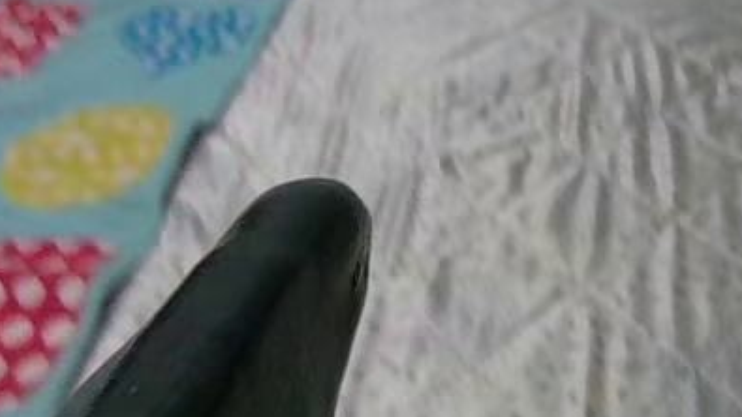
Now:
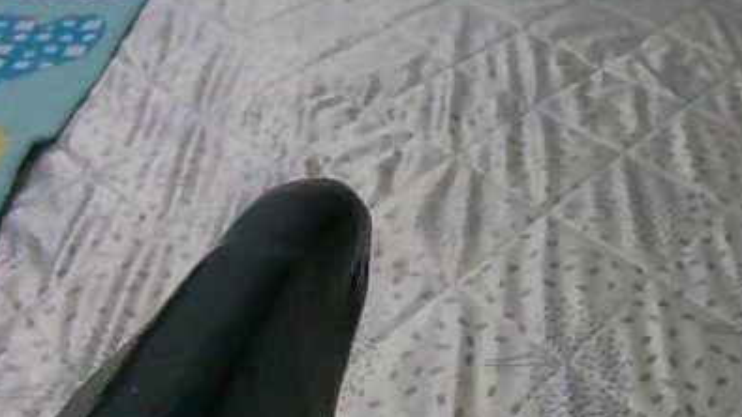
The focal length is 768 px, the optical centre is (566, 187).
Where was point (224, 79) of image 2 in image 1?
[364, 75]
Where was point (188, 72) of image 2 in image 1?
[330, 66]
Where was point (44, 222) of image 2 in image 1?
[205, 201]
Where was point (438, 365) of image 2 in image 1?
[570, 364]
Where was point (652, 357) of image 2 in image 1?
out of view
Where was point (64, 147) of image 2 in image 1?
[222, 132]
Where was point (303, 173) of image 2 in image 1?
[436, 169]
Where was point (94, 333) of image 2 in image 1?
hidden
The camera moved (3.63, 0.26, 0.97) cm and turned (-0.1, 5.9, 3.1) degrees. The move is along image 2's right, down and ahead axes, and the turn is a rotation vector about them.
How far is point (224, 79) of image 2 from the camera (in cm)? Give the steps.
Match in image 1: (364, 75)
Lens distortion: small
With the camera's turn undone = (364, 75) rotated by (0.1, -5.9, -3.1) degrees = (271, 83)
Parallax in x = 271 - 224 = 47 px
Pixels from centre = 271 - 566 = -295 px
Depth = (focal length * move right - pixels from centre * move ahead) / parallax = (768 * 3.63 - (-295) * 0.97) / 47 = (2787.84 - (-286.15)) / 47 = 3073.99 / 47 = 65.4 cm
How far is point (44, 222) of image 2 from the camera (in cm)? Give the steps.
Match in image 1: (205, 201)
Lens distortion: small
With the camera's turn undone = (205, 201) rotated by (0.1, -5.9, -3.1) degrees = (105, 223)
Parallax in x = 105 - 44 = 61 px
Pixels from centre = 105 - 566 = -461 px
Depth = (focal length * move right - pixels from centre * move ahead) / parallax = (768 * 3.63 - (-461) * 0.97) / 61 = (2787.84 - (-447.17)) / 61 = 3235.01 / 61 = 53.0 cm
